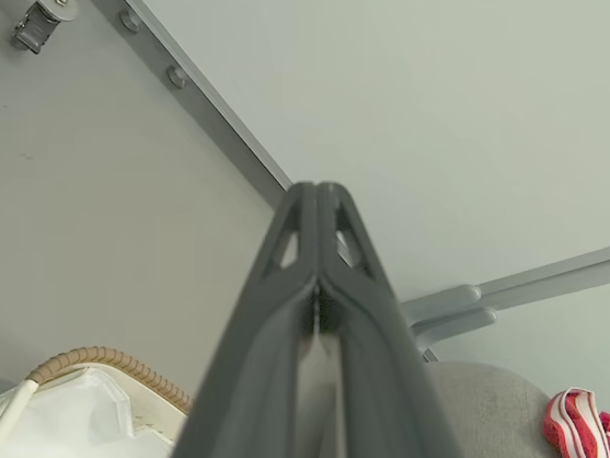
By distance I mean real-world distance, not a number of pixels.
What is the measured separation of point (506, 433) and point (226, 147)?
1.963 ft

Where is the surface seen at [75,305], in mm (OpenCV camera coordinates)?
(-252, 83, 587)

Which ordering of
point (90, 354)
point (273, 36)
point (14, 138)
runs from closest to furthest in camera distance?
1. point (90, 354)
2. point (14, 138)
3. point (273, 36)

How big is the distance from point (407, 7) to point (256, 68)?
0.226 metres

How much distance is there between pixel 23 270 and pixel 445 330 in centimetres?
74.6

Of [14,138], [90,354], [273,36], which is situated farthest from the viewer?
[273,36]

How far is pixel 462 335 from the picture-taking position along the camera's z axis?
1.042 m

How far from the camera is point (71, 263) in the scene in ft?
1.975

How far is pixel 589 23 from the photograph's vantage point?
2.092 feet

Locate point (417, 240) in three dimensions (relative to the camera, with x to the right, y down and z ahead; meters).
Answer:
(0.192, 0.018, 0.907)

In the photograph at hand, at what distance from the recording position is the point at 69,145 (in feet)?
2.151

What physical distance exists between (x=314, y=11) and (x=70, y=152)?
14.20 inches

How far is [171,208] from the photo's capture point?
75.8 centimetres

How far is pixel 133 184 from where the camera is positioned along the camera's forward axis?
71.7 cm

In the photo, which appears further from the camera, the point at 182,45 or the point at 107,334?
the point at 182,45

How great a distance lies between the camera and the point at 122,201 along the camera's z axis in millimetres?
692

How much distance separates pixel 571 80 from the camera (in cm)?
68.8

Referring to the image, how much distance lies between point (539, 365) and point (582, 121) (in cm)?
53.5

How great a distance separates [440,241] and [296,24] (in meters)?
0.425

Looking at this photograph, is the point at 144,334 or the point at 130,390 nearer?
the point at 130,390

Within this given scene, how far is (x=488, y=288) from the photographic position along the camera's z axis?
94.5 centimetres

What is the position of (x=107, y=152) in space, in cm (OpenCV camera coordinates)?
(-26.0, -10.1, 70.1)

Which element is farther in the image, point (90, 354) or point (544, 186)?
point (544, 186)
